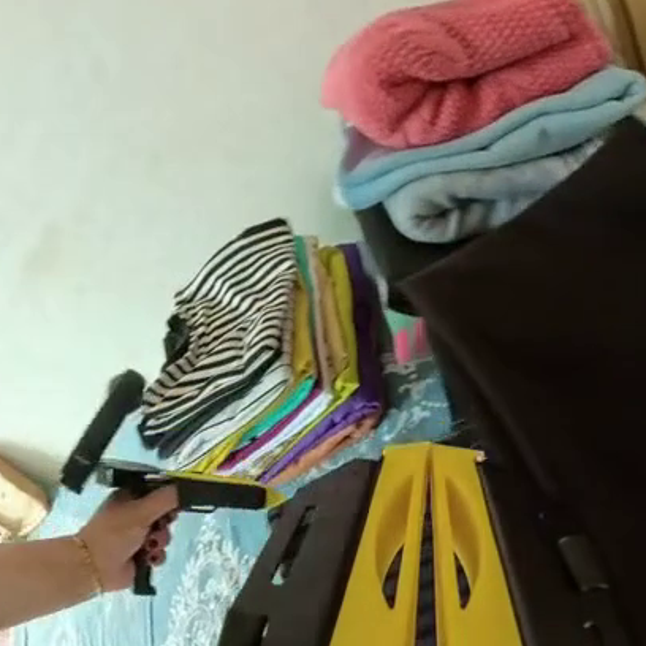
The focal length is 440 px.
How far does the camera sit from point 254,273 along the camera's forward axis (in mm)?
659

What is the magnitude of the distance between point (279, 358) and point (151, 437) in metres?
0.22

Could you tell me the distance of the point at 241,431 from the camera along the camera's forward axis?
1.827 feet

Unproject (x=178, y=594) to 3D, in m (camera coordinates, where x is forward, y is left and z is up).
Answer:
(0.704, 0.294, -0.472)

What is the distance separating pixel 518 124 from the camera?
338 mm

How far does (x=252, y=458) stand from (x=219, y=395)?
131 millimetres

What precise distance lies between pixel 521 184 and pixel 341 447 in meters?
0.41

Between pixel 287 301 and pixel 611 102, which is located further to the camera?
pixel 287 301

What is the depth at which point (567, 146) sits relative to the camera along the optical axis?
1.118 ft

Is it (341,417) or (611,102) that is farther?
(341,417)

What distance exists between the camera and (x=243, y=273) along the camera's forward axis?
0.67 meters

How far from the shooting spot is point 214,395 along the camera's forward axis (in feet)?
1.78

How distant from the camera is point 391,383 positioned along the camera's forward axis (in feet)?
1.98

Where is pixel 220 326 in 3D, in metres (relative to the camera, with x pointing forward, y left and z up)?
(0.659, 0.149, -0.002)

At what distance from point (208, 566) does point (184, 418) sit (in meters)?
0.31

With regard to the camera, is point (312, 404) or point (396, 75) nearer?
point (396, 75)

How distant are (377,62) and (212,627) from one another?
2.496ft

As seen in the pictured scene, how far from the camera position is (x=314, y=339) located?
0.56 metres

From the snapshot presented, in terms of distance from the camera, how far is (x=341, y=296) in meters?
0.63

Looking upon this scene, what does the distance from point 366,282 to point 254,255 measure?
17.1cm

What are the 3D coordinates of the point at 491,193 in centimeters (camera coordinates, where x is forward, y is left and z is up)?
(37.0, -13.9, 11.9)
